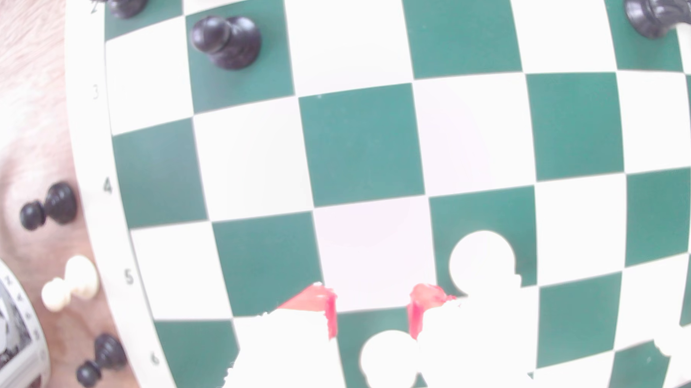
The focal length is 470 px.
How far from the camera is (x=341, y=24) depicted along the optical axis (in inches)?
5.65

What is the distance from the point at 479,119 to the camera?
0.477 ft

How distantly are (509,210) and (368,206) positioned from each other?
0.047m

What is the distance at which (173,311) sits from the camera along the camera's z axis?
16.7cm

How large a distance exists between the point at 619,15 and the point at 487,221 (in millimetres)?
93

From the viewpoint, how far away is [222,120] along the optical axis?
15.2 centimetres

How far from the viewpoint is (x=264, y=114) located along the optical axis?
15.1 centimetres

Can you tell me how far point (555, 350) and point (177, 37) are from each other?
18.3 centimetres

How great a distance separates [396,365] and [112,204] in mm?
121

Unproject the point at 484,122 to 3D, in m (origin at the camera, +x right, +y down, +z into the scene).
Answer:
(0.044, -0.023, 0.145)

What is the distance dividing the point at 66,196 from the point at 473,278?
0.158 metres

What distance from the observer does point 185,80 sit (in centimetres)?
15.1

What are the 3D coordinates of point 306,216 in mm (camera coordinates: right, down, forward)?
(-13, 7, 156)

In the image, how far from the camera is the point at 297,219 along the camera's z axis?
0.512ft

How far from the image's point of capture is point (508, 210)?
150mm

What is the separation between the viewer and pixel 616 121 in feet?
0.460

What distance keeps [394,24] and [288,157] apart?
2.19 inches

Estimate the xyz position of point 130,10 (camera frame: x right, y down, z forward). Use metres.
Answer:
(-0.081, -0.068, 0.143)
